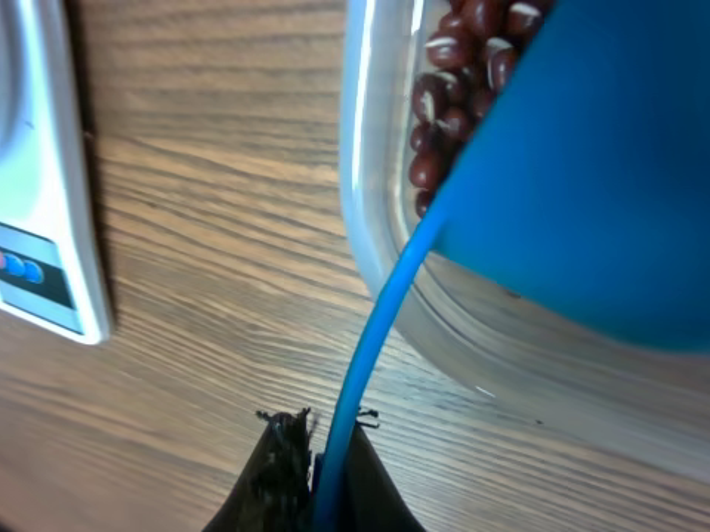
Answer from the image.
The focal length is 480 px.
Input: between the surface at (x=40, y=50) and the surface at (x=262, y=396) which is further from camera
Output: The surface at (x=262, y=396).
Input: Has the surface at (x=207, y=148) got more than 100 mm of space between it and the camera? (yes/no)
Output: Yes.
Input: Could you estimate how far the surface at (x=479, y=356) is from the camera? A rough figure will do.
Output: 170 mm.
